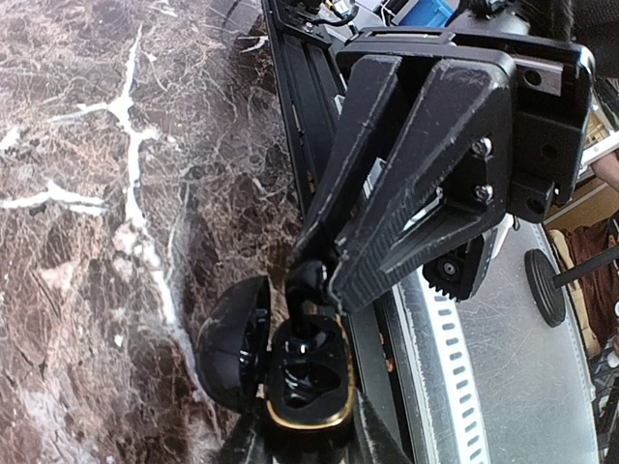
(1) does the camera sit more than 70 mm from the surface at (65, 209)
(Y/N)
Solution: Y
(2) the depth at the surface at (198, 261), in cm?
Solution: 14.8 cm.
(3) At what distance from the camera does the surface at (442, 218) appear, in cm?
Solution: 10.9 cm from the camera.
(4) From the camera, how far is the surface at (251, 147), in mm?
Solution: About 200 mm.
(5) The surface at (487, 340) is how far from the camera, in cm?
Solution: The depth is 23.8 cm.
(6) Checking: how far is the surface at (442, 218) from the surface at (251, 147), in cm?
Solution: Just about 13.1 cm.
